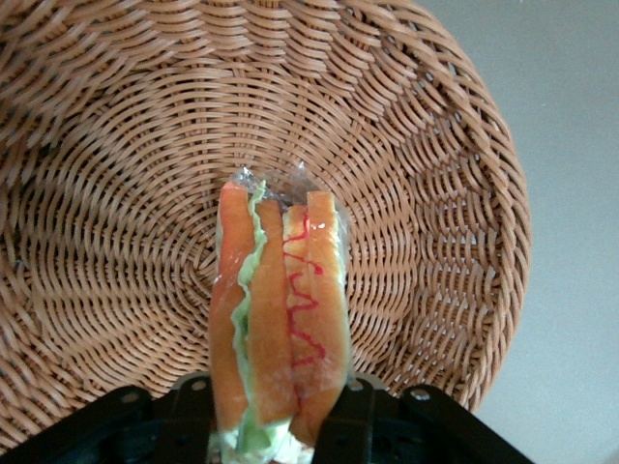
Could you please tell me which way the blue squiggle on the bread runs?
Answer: The squiggle is red, not blue.
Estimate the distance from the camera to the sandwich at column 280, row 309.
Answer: 4.7 inches
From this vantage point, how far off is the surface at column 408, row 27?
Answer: 5.8 inches
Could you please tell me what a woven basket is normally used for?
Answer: It is normally used for holding or carrying things.
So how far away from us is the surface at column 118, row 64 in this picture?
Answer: 6.6 inches
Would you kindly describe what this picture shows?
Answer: A black gripper is at the clear-wrapped filled bread rolls, with a round woven basket behind them on a pale grey surface.
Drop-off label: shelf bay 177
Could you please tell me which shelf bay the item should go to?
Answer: Shelf bay 177.
